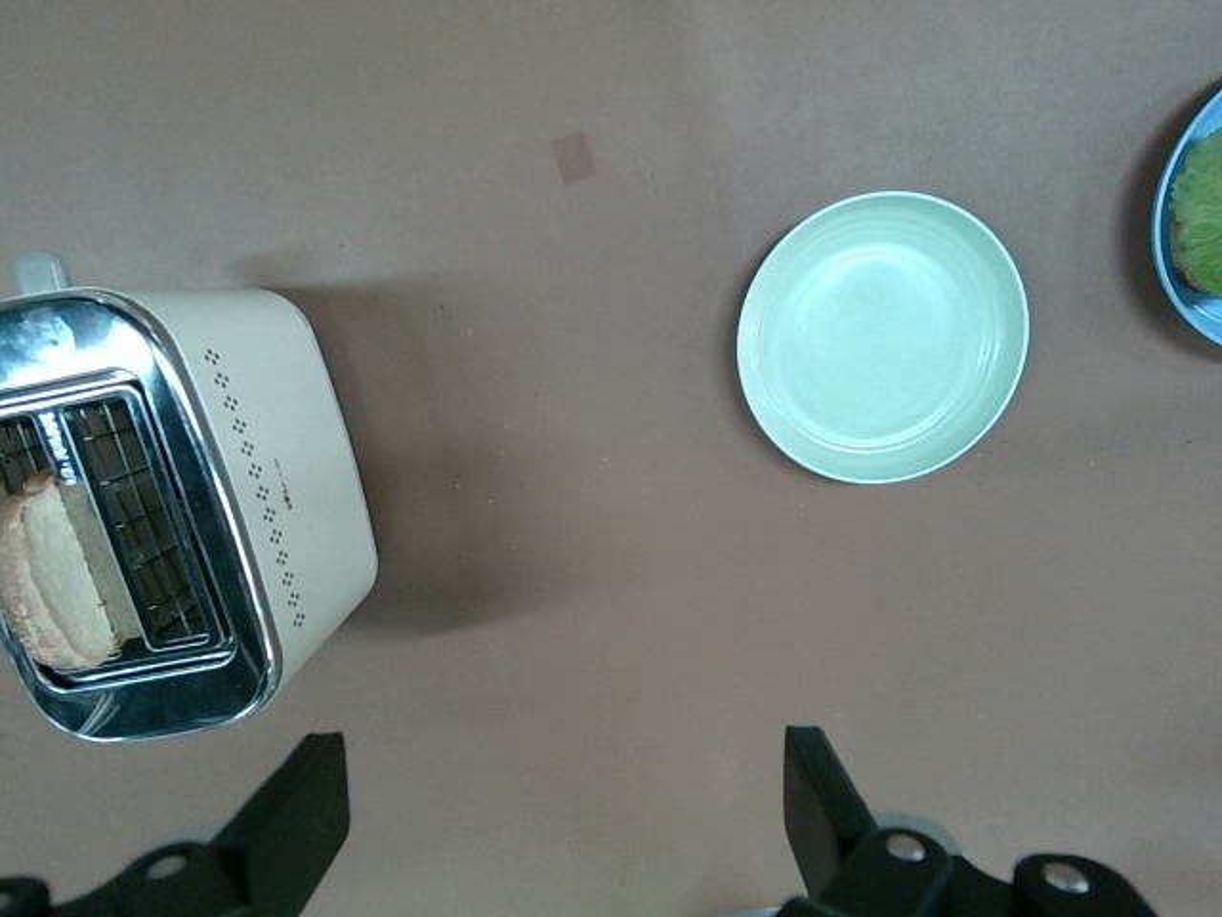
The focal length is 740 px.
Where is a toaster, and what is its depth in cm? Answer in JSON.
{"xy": [188, 405], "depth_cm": 37.6}
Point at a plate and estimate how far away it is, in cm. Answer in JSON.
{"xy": [884, 333], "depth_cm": 52.1}
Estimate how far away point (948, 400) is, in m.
0.529
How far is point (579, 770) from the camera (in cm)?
62.3
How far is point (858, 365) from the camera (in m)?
0.527
